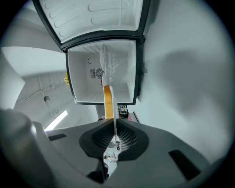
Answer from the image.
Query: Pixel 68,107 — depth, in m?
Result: Around 2.169 m.
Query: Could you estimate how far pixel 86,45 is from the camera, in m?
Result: Its depth is about 0.240 m.
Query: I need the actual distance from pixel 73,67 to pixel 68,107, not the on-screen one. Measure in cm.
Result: They're about 295.8 cm apart.
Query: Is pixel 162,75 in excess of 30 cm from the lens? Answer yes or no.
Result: No.
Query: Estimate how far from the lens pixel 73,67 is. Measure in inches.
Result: 12.2 in, roughly.
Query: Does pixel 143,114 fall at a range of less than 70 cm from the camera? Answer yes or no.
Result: Yes.
